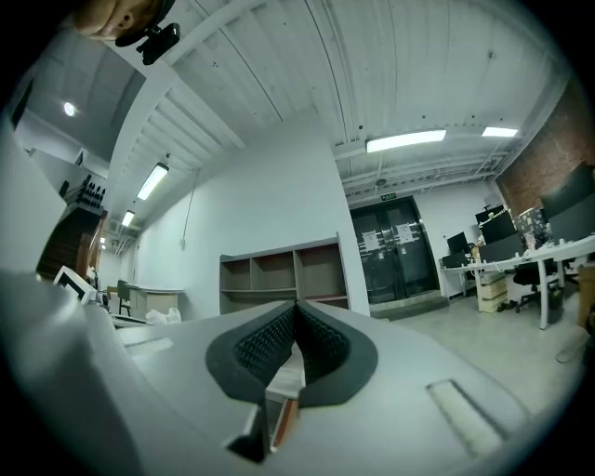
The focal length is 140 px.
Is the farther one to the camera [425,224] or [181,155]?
[425,224]

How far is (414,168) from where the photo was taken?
2.067 m

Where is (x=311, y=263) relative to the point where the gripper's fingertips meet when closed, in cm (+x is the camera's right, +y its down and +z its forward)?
(8.6, 12.3, 73.5)

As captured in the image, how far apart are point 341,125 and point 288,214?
1.541 m

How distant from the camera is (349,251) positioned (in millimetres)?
788

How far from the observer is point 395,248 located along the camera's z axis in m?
2.835

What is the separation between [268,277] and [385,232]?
3.086 m

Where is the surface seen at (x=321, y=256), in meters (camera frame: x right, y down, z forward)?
(0.134, 0.129, 0.834)

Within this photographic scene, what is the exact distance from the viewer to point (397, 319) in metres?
2.252

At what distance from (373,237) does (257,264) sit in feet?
9.816

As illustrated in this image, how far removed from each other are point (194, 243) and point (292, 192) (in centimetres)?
126.0

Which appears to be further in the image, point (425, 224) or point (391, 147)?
point (425, 224)

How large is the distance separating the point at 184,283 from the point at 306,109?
245.8cm

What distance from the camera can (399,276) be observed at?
264.9 cm

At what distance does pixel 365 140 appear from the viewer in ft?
4.477

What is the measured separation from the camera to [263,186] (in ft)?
3.889

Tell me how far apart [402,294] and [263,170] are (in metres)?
3.434

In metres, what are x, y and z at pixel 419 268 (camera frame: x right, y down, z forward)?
(2.661, 0.740, 2.498)

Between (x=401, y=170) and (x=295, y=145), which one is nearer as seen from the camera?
(x=295, y=145)

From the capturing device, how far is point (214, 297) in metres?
1.080

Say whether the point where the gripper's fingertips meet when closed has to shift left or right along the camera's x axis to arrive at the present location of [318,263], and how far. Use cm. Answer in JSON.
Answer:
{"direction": "right", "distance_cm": 12.4}

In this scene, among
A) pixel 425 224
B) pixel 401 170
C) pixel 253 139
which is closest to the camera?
pixel 253 139

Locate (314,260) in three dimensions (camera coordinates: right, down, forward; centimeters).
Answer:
(9.6, 15.8, 84.1)

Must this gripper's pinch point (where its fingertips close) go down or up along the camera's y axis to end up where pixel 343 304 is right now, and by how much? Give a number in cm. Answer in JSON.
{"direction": "down", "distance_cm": 33.1}

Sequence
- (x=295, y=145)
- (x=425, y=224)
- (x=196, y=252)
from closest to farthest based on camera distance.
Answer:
(x=295, y=145)
(x=196, y=252)
(x=425, y=224)

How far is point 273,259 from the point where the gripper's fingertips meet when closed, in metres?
0.862

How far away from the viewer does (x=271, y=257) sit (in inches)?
36.38
